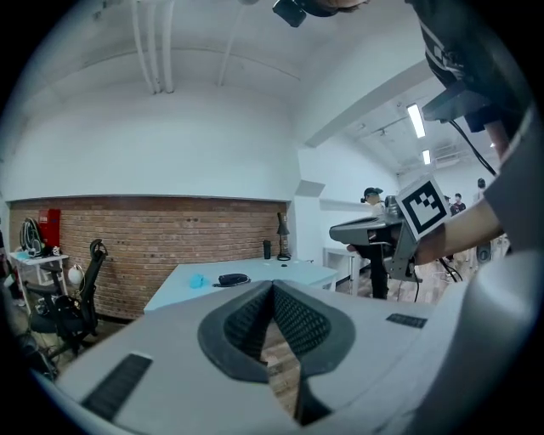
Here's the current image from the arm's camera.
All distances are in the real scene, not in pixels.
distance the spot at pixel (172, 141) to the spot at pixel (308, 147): 154 centimetres
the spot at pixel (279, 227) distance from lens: 135 centimetres
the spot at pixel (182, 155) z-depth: 102 centimetres
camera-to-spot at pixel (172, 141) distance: 97 centimetres
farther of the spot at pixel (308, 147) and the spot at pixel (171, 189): The spot at pixel (308, 147)
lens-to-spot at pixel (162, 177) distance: 93 centimetres
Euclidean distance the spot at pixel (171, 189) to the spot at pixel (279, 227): 111 centimetres
